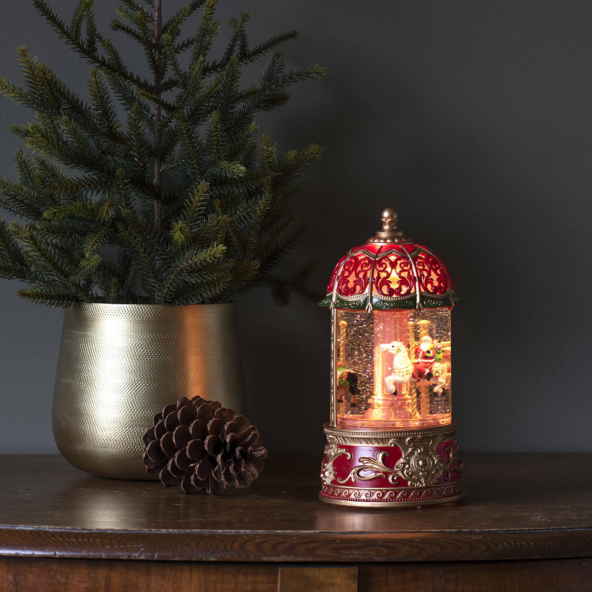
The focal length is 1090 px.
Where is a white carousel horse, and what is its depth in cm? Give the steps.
Position in the image: (408, 369)
Endpoints: (380, 348), (445, 383)
Apparent size = sqrt((445 - 380)**2 + (383 - 348)**2) = 74 px
Real size ~ 6.5 cm
Distance = focal length * real size / apparent size = 1090 * 6.5 / 74 = 95.7 cm
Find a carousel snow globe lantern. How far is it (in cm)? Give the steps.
Position in the image: (390, 376)
Endpoints: (388, 207), (390, 506)
Apparent size = sqrt((390 - 388)**2 + (506 - 207)**2) = 299 px
Real size ~ 26.0 cm
Distance = focal length * real size / apparent size = 1090 * 26.0 / 299 = 94.8 cm
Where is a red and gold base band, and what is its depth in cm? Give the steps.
Position in the image: (391, 467)
Endpoints: (320, 470), (462, 465)
Apparent size = sqrt((462 - 320)**2 + (470 - 465)**2) = 142 px
Real size ~ 12.0 cm
Distance = focal length * real size / apparent size = 1090 * 12.0 / 142 = 92.1 cm
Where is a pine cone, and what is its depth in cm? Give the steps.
Position in the image: (203, 447)
Endpoints: (144, 437), (264, 458)
Apparent size = sqrt((264 - 144)**2 + (458 - 437)**2) = 122 px
Real size ~ 10.6 cm
Distance = focal length * real size / apparent size = 1090 * 10.6 / 122 = 94.7 cm
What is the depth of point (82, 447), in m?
0.99
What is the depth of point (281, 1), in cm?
114.5
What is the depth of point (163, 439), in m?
0.94
